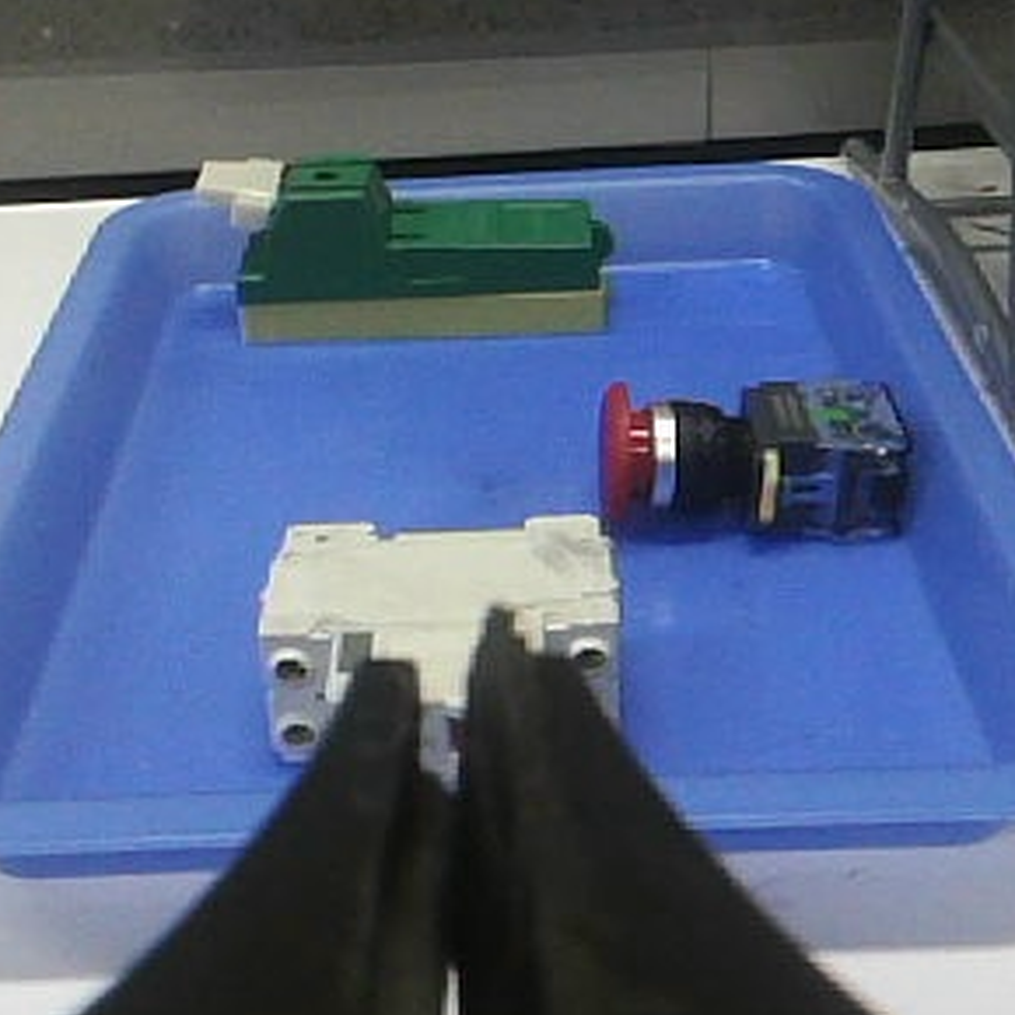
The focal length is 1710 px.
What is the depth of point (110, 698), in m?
0.397
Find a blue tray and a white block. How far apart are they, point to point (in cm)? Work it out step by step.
Blue tray: pixel (190, 740), depth ~ 38.4 cm
White block: pixel (439, 624), depth ~ 36.0 cm
Difference across the image ~ 6.3 cm
Depth difference = 38.4 - 36.0 = 2.4 cm
Straight-line distance = sqrt(difference across the image**2 + depth difference**2) = sqrt(6.3**2 + 2.4**2) = 6.7 cm
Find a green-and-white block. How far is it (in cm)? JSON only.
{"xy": [407, 257], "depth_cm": 54.1}
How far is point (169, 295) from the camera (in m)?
0.577
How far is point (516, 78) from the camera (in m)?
0.669
